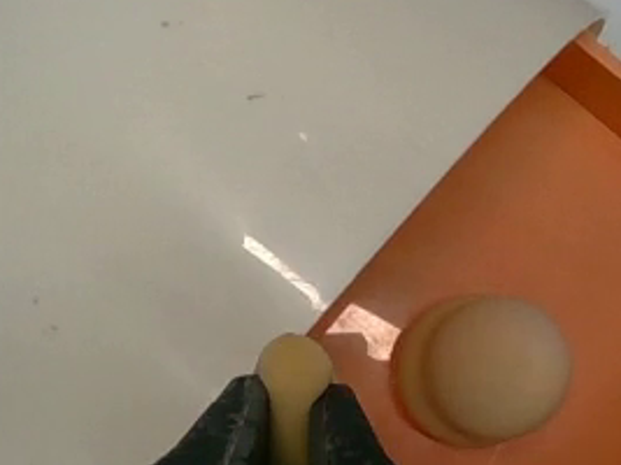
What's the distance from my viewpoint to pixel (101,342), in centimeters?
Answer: Around 17.3 cm.
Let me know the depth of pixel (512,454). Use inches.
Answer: Pixel (512,454) sits about 8.9 in away.
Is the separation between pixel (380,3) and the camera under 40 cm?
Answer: Yes
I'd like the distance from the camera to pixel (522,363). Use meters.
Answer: Roughly 0.197 m from the viewpoint.
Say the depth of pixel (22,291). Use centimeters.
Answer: 17.7 cm or so.
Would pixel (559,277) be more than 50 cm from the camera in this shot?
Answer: No
